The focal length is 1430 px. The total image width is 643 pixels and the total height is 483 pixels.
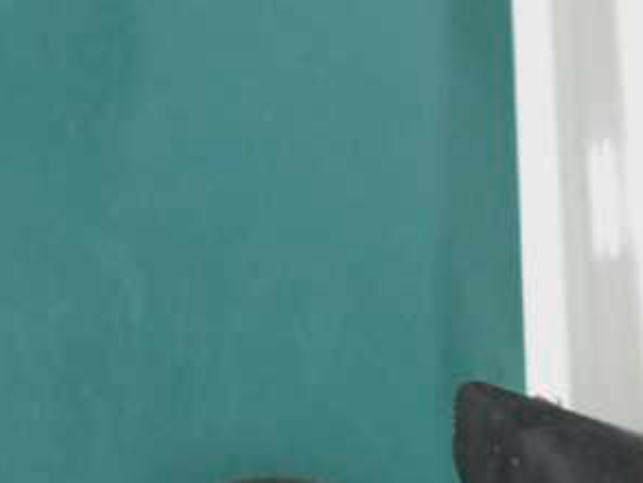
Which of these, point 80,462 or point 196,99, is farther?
point 196,99

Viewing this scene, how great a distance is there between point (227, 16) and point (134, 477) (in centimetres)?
14.4

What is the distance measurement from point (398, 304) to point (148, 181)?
74 mm

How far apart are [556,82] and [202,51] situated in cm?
10.1

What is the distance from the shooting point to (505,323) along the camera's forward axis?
0.37 metres

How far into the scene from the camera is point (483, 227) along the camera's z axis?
0.39m

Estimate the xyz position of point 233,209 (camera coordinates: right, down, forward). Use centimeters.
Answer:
(-2.3, -0.8, 38.0)

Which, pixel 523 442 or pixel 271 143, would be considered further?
pixel 271 143

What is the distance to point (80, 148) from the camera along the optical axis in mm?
385

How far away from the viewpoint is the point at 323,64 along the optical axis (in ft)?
1.34

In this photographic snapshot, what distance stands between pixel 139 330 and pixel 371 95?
0.10m

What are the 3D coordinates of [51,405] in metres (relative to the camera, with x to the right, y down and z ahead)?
(-0.066, 0.040, 0.344)

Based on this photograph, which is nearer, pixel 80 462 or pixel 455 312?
pixel 80 462

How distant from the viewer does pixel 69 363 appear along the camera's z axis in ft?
1.15

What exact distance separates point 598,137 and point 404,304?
0.260 ft

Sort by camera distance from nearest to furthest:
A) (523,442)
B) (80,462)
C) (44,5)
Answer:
(523,442)
(80,462)
(44,5)

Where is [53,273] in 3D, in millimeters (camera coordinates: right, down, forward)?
(-69, 8, 364)

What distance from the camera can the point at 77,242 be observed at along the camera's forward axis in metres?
0.37

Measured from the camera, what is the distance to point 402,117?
0.40 m

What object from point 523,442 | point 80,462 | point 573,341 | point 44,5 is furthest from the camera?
point 44,5

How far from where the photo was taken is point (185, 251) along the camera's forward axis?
0.37m

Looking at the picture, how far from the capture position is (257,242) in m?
0.38
